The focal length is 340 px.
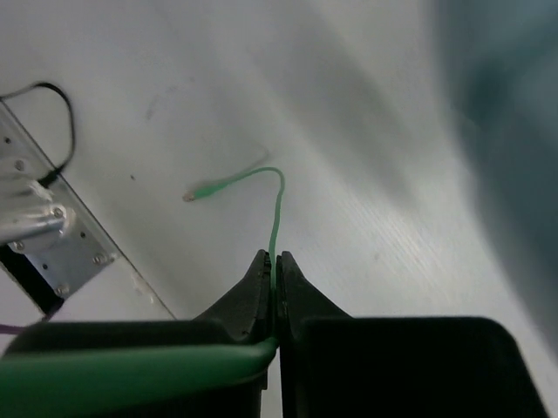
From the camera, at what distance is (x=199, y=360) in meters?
0.032

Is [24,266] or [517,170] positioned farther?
[24,266]

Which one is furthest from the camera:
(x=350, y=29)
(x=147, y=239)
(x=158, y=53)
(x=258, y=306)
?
(x=147, y=239)

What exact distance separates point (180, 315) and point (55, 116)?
238 millimetres

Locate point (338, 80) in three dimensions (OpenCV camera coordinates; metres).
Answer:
(0.049, -0.115, 0.300)

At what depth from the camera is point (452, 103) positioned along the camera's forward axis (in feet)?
0.955

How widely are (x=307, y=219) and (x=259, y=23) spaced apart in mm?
181

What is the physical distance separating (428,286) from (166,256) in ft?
0.848

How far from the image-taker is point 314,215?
32.2cm

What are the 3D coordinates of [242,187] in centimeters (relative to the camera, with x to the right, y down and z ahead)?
(-3.8, -2.3, 32.6)

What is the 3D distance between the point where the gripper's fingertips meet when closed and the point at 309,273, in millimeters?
190

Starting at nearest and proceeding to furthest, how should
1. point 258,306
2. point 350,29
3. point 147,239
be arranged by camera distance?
1. point 258,306
2. point 350,29
3. point 147,239

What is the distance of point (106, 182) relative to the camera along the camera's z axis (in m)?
0.344

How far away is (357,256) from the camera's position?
324 millimetres

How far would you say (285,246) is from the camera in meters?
0.331

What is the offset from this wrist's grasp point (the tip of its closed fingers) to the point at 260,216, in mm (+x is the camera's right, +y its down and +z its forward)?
(-20, -18, 180)

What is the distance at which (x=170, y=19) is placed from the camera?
30.9 centimetres

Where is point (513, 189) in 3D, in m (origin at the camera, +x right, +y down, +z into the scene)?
(0.201, -0.019, 0.297)

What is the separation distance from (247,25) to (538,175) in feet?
0.936

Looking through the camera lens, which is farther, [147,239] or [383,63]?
[147,239]

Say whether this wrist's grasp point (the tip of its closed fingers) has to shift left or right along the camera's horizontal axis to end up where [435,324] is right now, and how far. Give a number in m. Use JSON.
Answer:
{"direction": "right", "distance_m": 0.017}

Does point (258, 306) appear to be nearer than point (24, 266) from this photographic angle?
Yes

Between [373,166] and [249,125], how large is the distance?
11.9 centimetres

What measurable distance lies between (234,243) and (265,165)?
82 millimetres

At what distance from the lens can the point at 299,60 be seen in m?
0.301

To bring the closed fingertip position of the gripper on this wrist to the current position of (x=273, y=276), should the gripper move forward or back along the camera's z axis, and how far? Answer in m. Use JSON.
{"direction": "back", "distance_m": 0.028}

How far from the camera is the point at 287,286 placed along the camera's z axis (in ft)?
0.349
